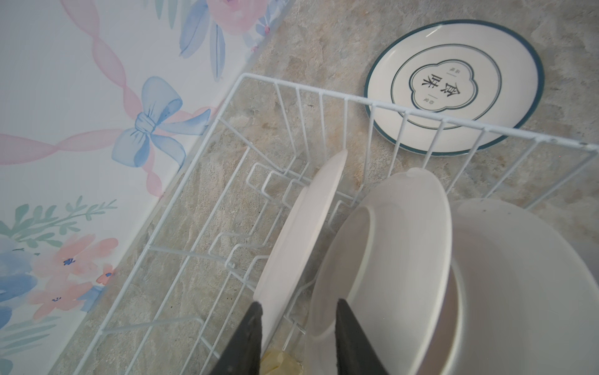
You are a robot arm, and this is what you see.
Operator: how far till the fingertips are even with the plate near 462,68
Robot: about 232 mm
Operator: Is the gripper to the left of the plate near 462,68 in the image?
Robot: yes
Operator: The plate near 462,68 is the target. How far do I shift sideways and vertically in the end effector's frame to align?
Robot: right: 212 mm / up: 100 mm
